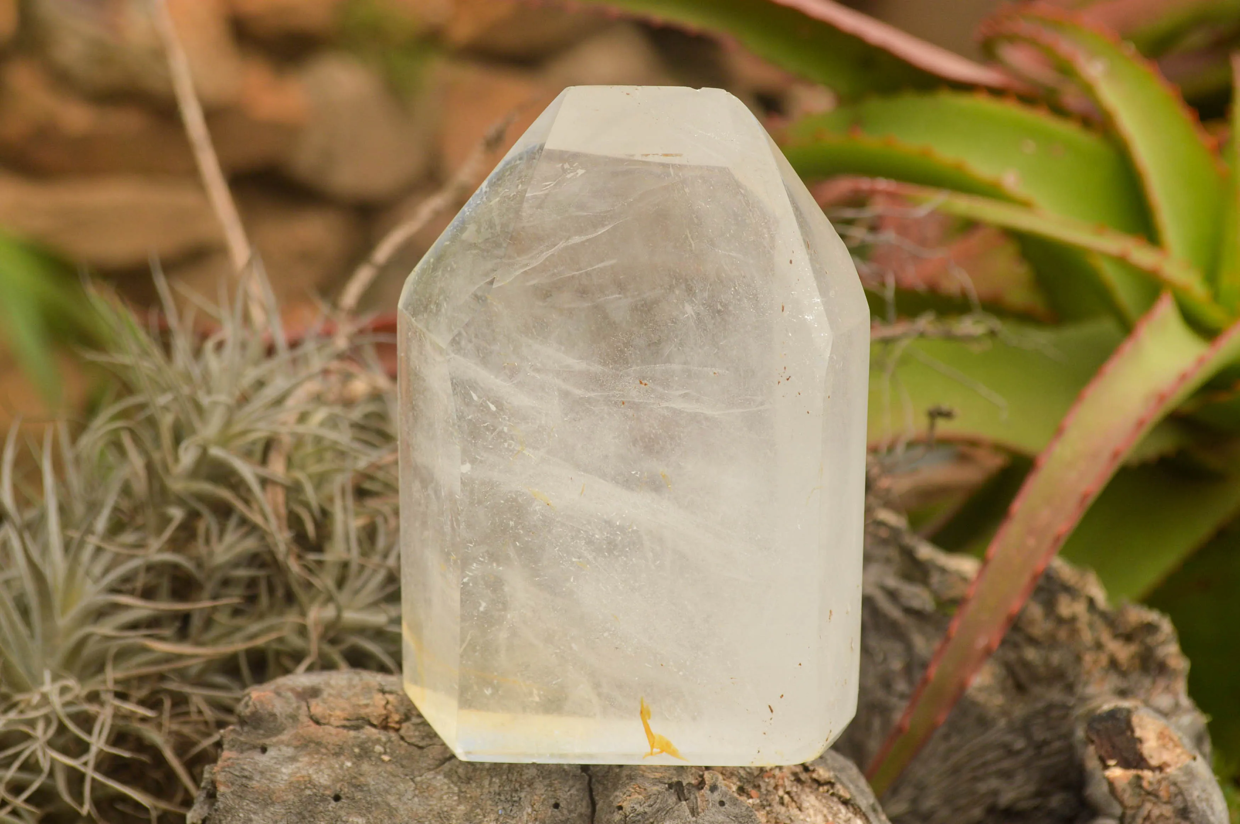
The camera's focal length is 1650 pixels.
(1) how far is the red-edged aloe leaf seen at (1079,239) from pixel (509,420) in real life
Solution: About 0.160 m.
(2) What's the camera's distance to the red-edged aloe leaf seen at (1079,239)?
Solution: About 0.372 m.
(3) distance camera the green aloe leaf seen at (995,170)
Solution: About 0.438 m.
